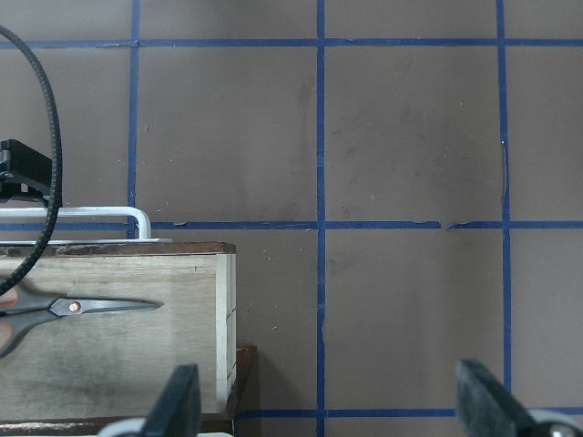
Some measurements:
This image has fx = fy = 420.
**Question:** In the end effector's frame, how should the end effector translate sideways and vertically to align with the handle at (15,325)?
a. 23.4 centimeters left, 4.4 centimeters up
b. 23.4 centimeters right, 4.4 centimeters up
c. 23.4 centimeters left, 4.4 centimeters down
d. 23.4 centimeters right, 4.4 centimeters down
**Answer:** c

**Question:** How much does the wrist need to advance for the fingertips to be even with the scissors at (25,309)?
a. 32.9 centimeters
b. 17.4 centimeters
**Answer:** b

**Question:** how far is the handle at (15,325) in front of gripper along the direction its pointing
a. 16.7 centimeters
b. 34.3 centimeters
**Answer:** a

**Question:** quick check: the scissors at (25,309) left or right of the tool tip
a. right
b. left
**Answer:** b

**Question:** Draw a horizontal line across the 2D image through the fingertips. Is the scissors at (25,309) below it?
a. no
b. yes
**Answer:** a

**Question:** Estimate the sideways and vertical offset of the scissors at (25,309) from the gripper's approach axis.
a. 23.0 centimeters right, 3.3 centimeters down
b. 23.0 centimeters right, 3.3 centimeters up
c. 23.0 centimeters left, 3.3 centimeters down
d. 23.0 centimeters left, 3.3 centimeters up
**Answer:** c

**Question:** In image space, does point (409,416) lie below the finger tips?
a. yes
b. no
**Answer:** a

